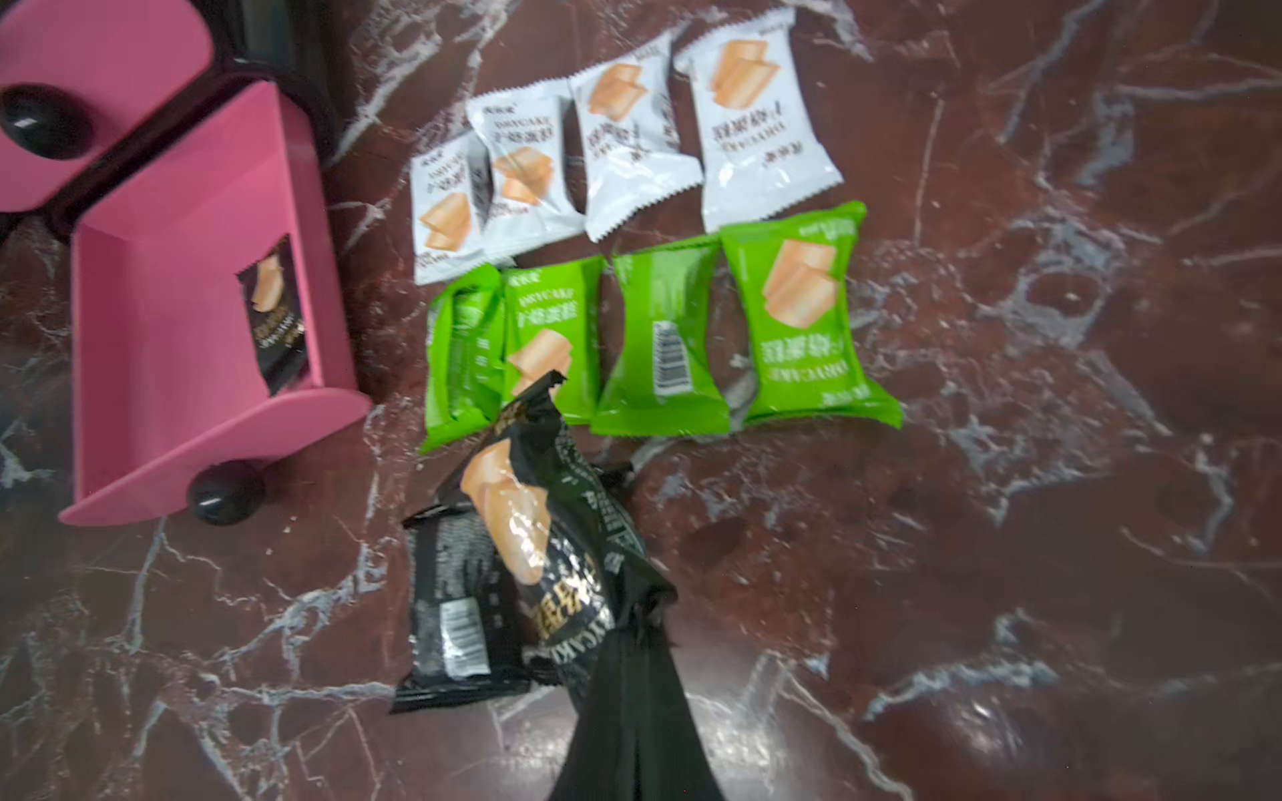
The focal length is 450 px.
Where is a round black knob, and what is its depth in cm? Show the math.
Pixel: (229, 490)
Endpoints: (216, 465), (235, 522)
Span in the image = √((235 - 216)² + (522 - 465)²) = 60 px
Actual span ≈ 2.8 cm
Distance from the camera = focal length × actual span / span in the image = 450 × 2.8 / 60 = 21.0 cm
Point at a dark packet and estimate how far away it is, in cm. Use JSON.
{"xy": [269, 282], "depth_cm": 24.8}
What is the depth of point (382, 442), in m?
0.236
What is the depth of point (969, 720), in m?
0.143
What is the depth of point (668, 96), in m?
0.215
